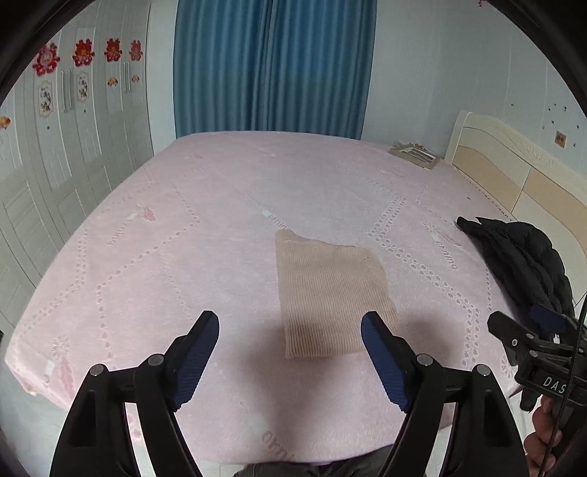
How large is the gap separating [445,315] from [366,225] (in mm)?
353

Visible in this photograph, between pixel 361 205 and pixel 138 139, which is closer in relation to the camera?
pixel 361 205

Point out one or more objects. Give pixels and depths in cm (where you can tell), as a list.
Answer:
- beige ribbed knit garment [326, 294]: 44.6 cm
- black padded jacket [520, 264]
- pink bed cover [183, 239]: 55.4 cm
- cream headboard [513, 173]

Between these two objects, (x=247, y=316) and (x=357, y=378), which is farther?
(x=247, y=316)

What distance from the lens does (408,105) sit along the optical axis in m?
1.77

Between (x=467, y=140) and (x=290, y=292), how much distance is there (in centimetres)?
191.4

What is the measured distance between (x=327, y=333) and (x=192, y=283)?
0.29 meters

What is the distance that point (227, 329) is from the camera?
0.38 m

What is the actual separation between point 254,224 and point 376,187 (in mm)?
572

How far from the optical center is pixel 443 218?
76.0 cm

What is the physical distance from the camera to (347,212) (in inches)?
27.73

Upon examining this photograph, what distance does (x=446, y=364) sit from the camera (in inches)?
12.96

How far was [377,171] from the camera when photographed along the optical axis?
3.426 feet

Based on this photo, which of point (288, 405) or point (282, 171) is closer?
point (288, 405)

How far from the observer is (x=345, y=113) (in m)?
1.85

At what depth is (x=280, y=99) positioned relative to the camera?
68.65 inches

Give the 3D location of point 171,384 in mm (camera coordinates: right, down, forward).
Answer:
(-42, 46, 62)

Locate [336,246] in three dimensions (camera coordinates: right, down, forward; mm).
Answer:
(114, -17, 547)
